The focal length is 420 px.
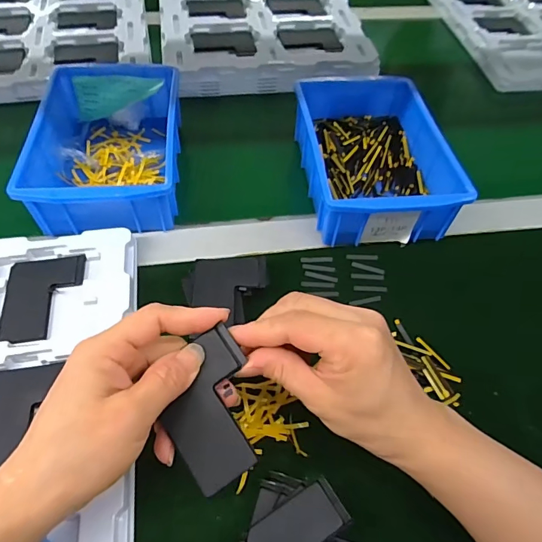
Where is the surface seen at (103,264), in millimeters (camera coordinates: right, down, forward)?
(-144, -5, 364)

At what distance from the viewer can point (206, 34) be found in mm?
587

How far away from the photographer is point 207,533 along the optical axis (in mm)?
266

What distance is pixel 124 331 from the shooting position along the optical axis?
0.751 feet

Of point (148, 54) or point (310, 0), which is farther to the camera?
point (310, 0)

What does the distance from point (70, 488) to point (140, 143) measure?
379 millimetres

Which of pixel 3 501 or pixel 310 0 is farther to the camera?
pixel 310 0

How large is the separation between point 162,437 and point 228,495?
2.83 inches

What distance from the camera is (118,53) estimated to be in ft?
1.883

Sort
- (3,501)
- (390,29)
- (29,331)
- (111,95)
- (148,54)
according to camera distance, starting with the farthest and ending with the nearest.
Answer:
(390,29)
(148,54)
(111,95)
(29,331)
(3,501)

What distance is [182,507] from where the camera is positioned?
272 mm

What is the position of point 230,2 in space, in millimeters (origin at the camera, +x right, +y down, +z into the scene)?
(-62, -407, 642)

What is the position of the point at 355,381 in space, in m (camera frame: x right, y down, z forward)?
(0.045, 0.059, 0.225)

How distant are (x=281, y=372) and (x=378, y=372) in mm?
56

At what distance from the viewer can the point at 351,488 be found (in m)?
0.282

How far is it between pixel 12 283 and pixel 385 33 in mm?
1258

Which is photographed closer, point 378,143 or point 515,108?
point 378,143

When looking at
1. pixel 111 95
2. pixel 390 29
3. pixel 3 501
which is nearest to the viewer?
pixel 3 501

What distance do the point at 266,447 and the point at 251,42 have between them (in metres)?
0.521

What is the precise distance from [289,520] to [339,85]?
1.424ft

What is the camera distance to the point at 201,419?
0.240 metres

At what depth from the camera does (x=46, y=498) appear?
192 millimetres

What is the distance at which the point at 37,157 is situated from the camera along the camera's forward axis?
0.398 m
